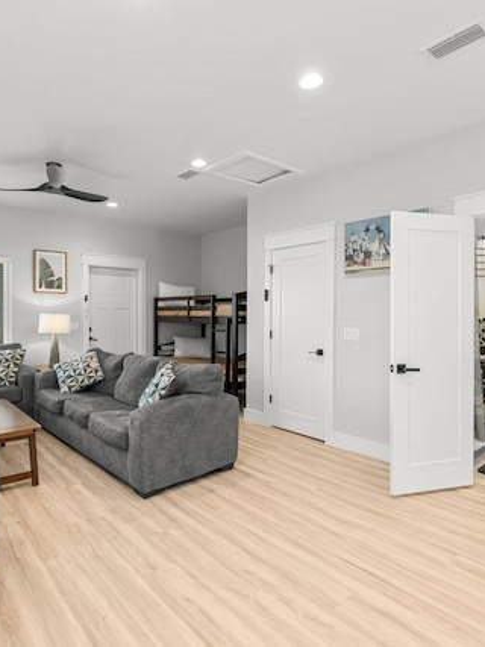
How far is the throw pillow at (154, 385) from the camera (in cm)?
329.5
